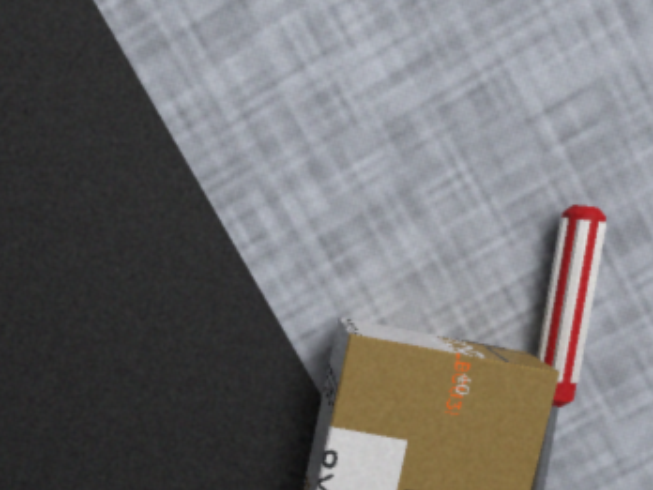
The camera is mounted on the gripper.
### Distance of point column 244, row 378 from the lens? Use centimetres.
Roughly 28.2 cm from the viewpoint.

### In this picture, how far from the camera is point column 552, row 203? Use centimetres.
It's 28.8 cm away.

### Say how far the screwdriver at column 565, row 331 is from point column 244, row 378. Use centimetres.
They're about 11.7 cm apart.

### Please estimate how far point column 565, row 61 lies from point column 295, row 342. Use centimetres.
Best guess: 14.0 cm.

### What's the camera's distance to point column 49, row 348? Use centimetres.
27.4 cm from the camera.

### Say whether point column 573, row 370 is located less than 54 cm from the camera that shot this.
yes

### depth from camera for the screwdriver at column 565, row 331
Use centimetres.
It's roughly 27.6 cm from the lens.

